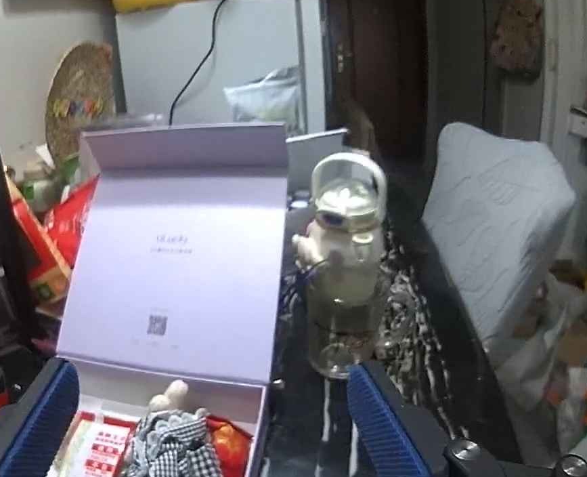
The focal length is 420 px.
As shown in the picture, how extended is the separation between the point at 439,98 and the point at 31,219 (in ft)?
12.241

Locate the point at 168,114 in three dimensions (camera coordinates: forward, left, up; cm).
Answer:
(99.0, 30.9, 31.6)

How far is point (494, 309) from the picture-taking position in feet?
1.697

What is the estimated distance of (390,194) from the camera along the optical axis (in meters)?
0.953

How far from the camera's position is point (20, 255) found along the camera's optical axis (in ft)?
1.256

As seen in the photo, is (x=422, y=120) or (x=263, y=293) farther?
(x=422, y=120)

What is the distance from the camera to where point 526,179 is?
56.7cm

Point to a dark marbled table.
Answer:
[419,397]

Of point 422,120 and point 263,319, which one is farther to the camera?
point 422,120

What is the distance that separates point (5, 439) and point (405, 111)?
13.265 feet

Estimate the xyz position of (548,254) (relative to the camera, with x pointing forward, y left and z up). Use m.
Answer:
(0.456, -0.325, -0.017)

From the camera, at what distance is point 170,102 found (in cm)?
97.8

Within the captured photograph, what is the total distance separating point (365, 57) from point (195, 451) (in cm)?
381.8

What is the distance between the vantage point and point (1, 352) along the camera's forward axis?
146mm

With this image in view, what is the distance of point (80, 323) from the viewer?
37.9 centimetres

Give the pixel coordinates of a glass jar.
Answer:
(348,322)

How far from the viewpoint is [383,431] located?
9.8 cm

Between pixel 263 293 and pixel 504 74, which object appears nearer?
pixel 263 293

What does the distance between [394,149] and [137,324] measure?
3807 millimetres
